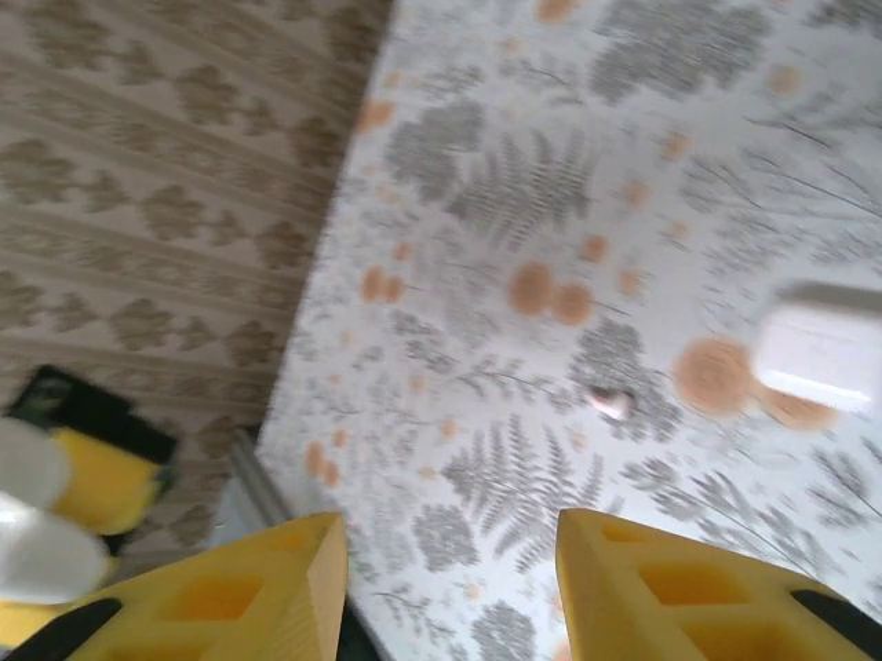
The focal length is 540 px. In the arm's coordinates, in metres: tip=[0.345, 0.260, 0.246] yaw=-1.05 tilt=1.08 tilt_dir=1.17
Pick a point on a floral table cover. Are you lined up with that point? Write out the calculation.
Floral table cover: at (586, 186)
Spot straight below the gripper: (834, 520)
Offset right in the picture ≈ -0.097 m
Offset up in the picture ≈ 0.222 m
Picture right, in the arm's axes = (cos(yaw), sin(yaw)) = (cos(-1.05), sin(-1.05)) = (0.498, -0.867)
Picture up, in the arm's axes = (-sin(yaw), cos(yaw)) = (0.867, 0.498)
Move = offset right · picture right + offset up · picture up = -0.097 · (0.498, -0.867) + 0.222 · (0.867, 0.498) = (0.144, 0.195) m
Goal = tip + move = (0.345, 0.260) + (0.144, 0.195) = (0.489, 0.455) m
Length of the move = √(0.144² + 0.195²) = 0.242 m
Lined up (within 0.02 m)? 0.242 ≥ 0.02, so no
